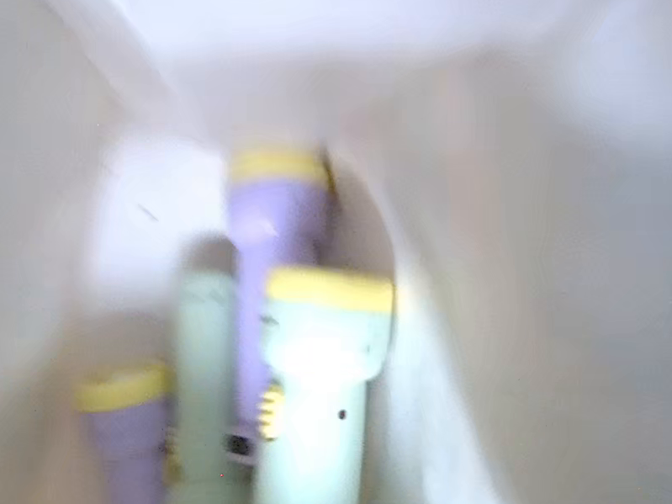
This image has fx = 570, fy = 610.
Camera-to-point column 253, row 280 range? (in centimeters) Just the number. 22.8
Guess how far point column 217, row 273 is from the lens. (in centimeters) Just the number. 24.0
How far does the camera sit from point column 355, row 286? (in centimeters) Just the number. 19.4
